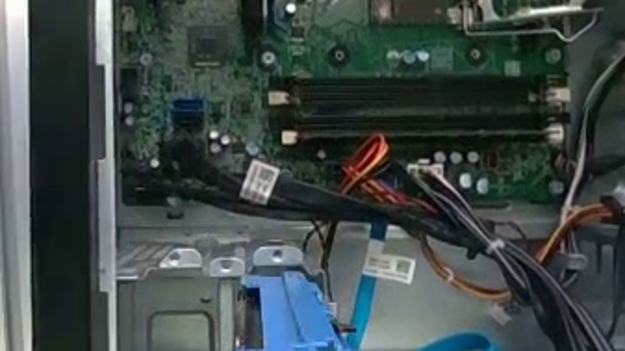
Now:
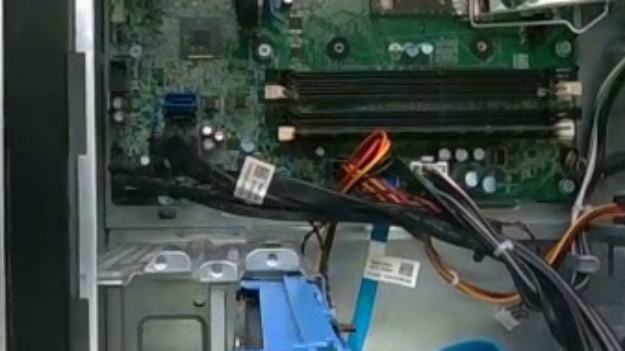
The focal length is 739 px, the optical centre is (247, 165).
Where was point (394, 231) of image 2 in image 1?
[391, 230]
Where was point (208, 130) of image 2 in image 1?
[215, 135]
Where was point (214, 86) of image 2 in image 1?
[220, 92]
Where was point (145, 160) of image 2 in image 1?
[155, 163]
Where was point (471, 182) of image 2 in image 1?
[466, 184]
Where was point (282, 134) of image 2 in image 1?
[285, 138]
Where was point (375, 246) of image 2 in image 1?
[374, 244]
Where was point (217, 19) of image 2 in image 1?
[224, 28]
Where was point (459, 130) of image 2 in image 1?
[453, 134]
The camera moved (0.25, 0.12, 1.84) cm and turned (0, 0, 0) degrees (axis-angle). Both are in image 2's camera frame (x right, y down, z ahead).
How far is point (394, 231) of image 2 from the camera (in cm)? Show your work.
In image 1: (391, 230)
Lens distortion: small
Corrected for the turn = (391, 230) rotated by (0, 0, 0) degrees = (391, 230)
Parallax in x = 391 - 394 = -3 px, too small to triangulate
Depth by eye ≈ 36.7 cm
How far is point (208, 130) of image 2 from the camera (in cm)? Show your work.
In image 1: (215, 135)
Lens distortion: small
Corrected for the turn = (215, 135) rotated by (0, 0, 0) degrees = (215, 135)
Parallax in x = 215 - 208 = 7 px, too small to triangulate
Depth by eye ≈ 37.1 cm
